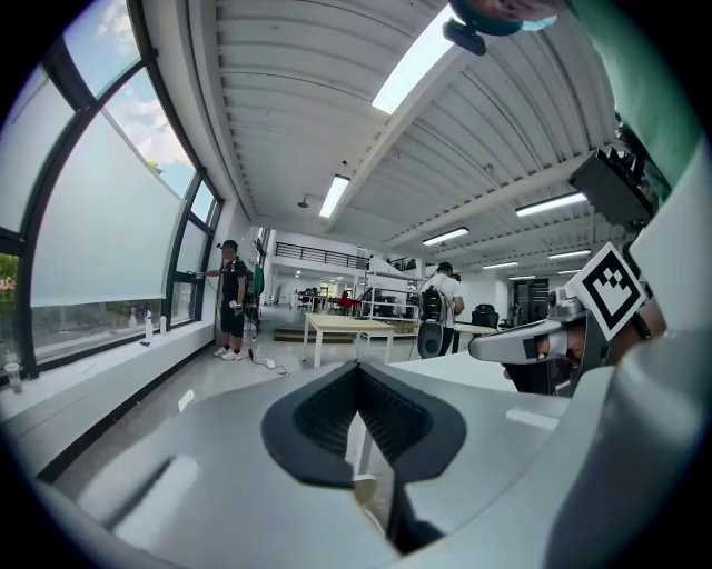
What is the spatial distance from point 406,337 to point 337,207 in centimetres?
387.1

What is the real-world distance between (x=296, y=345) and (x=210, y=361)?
1614mm

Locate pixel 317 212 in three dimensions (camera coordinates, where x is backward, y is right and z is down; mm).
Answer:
(-3576, -836, -1552)

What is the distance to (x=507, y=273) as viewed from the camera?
472.7 centimetres

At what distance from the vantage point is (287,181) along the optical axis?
2475 mm

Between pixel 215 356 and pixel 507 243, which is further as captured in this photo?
pixel 507 243

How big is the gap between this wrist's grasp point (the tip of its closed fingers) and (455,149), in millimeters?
2431

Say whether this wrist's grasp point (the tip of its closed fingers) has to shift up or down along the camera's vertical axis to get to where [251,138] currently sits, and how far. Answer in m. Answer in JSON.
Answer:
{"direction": "up", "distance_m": 1.853}

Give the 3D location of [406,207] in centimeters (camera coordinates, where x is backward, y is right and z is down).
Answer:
(-299.2, 99.3, -143.0)

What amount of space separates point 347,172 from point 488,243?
4006mm

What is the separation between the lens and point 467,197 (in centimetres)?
232.9

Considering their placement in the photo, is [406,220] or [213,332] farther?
[406,220]

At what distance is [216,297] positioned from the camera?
2339mm

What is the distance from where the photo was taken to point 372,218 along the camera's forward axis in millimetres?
3620

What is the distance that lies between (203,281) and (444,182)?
4.155 meters

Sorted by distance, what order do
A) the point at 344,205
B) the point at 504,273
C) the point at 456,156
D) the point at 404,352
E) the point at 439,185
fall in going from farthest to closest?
the point at 504,273 → the point at 404,352 → the point at 344,205 → the point at 439,185 → the point at 456,156

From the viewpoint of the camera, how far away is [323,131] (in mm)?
1515

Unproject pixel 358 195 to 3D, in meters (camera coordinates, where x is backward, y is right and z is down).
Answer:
(-2.793, 0.071, -1.545)

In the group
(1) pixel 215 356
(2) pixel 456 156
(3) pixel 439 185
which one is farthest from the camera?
(3) pixel 439 185

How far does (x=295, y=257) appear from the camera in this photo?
5.079 metres

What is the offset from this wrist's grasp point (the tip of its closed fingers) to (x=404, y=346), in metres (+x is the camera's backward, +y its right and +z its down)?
(-3.689, 1.182, 1.504)

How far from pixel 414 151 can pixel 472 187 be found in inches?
45.28

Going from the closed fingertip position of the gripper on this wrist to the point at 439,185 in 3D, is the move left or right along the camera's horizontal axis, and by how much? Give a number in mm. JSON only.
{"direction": "right", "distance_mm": 1291}

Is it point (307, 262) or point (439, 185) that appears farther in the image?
point (307, 262)

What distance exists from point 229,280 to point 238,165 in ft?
5.762

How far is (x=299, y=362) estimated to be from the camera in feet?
7.482

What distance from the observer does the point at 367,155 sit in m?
1.802
